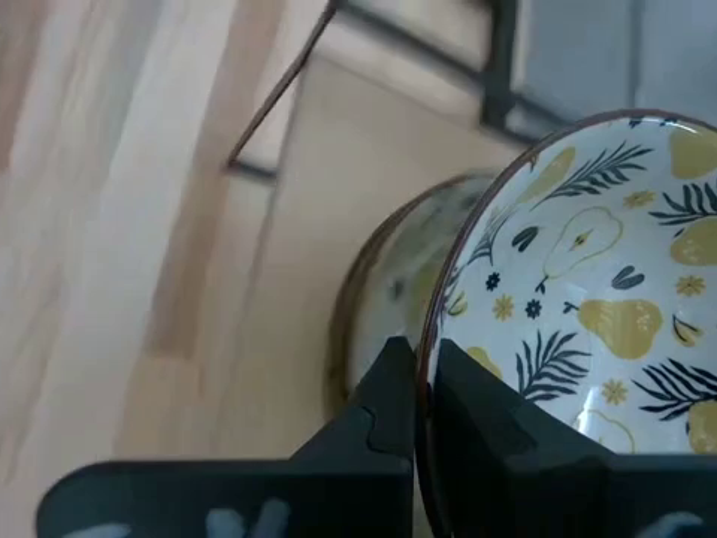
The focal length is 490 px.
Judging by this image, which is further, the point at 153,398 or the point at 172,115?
the point at 172,115

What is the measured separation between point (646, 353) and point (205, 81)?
31.5 centimetres

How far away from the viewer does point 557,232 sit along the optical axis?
0.429 feet

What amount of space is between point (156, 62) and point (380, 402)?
326 mm

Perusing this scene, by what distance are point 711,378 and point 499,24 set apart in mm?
421

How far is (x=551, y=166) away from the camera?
0.110 m

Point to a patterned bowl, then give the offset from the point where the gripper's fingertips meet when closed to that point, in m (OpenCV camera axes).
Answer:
(628,284), offset (0.065, -0.014, 0.031)

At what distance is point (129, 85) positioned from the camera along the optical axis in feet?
1.033

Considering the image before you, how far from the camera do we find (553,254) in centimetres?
13.4

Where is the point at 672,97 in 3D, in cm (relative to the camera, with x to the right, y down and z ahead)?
(138.9, -75.6, 208.4)

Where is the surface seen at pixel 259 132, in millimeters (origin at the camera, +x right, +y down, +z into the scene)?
(-71, -98, 349)

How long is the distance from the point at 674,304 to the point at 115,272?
0.285 m

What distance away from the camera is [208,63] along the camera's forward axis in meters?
0.340

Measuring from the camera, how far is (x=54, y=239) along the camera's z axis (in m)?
0.284

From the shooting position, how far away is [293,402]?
0.589 feet

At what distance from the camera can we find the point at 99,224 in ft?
0.967

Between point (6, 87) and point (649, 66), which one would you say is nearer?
point (6, 87)

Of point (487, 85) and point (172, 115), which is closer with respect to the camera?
point (172, 115)
